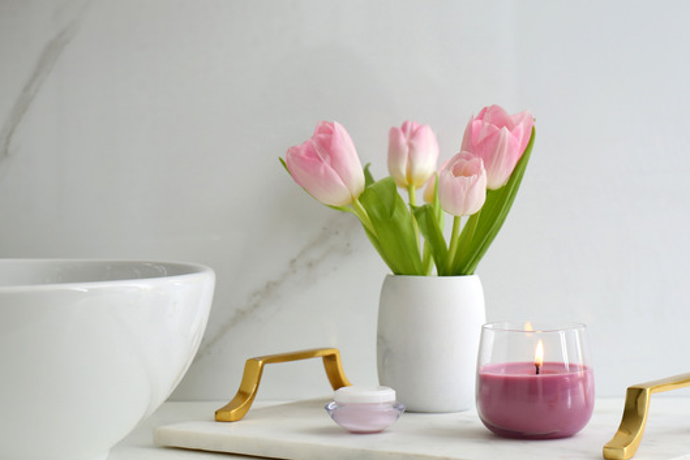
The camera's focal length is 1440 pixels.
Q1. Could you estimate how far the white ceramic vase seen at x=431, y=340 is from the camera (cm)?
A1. 132.5 cm

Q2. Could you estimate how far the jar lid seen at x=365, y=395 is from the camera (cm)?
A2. 120.5 cm

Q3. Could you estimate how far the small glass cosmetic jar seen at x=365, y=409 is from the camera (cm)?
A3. 120.1 cm

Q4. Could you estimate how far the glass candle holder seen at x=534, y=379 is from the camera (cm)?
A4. 116.6 cm

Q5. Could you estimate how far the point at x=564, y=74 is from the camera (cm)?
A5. 146.6 cm

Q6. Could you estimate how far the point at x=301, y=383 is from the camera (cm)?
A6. 149.2 cm

